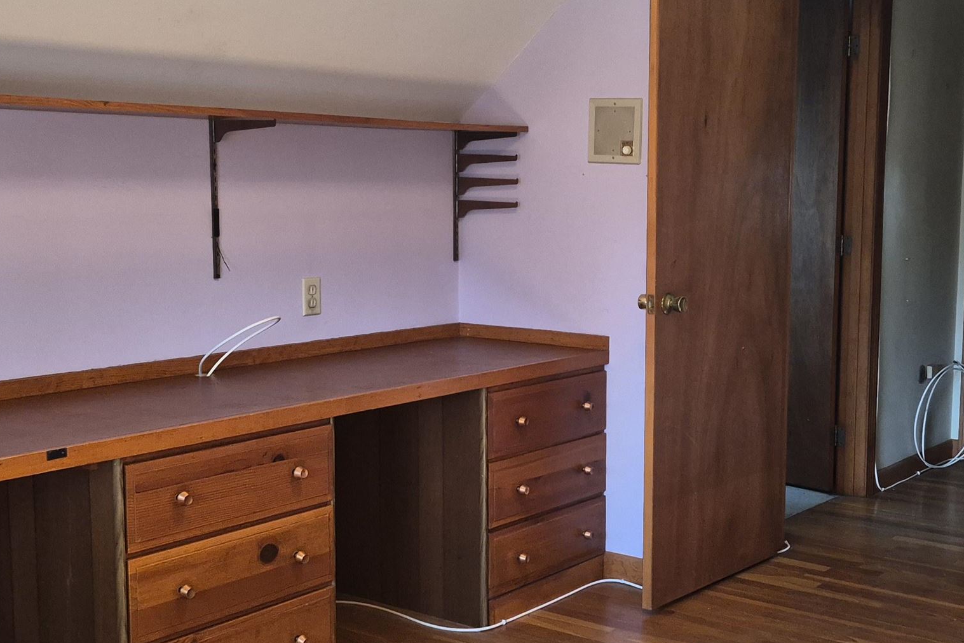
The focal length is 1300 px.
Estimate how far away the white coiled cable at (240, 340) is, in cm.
355.0
